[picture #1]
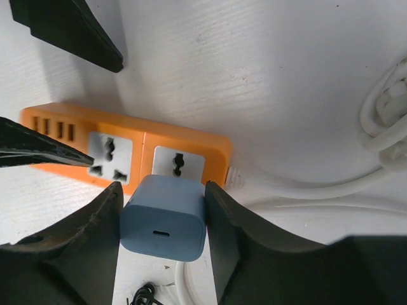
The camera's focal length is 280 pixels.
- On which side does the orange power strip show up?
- left
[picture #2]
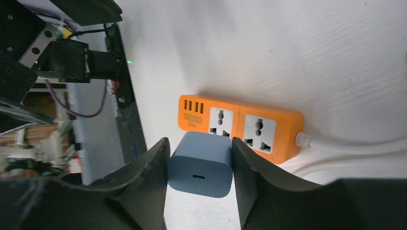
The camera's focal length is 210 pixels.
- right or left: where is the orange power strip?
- right
